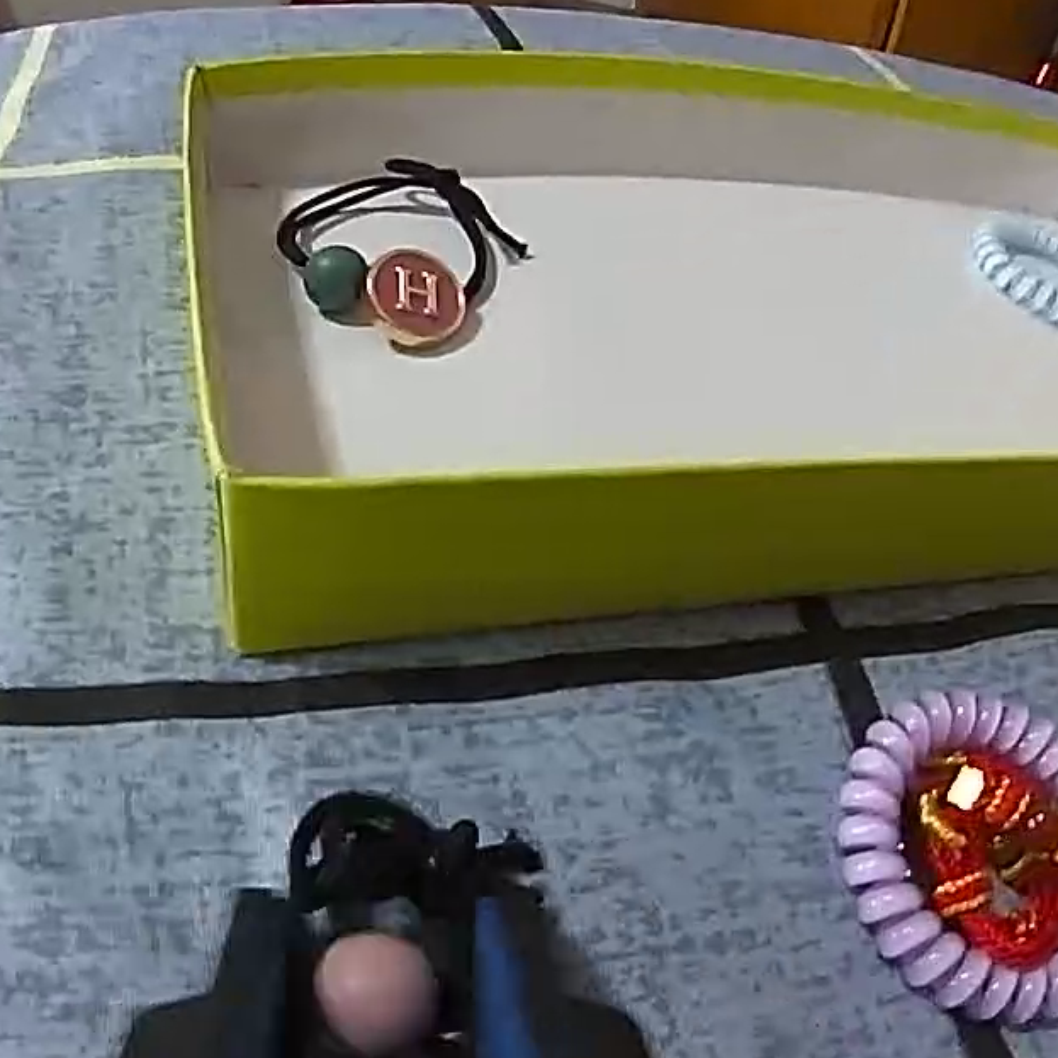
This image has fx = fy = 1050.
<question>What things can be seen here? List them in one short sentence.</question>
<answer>There are black cord hair ties with beads, light purple and pale blue coiled hair ties, a shiny red and gold item, a yellow-green box, a patterned cloth and a gripper.</answer>
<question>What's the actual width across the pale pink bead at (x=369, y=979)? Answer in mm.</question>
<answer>13mm.</answer>
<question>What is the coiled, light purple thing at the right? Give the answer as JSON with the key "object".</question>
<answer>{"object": "spiral hair tie"}</answer>
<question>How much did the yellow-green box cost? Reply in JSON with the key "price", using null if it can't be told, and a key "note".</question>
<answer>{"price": null, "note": "The photo doesn't show what the box cost."}</answer>
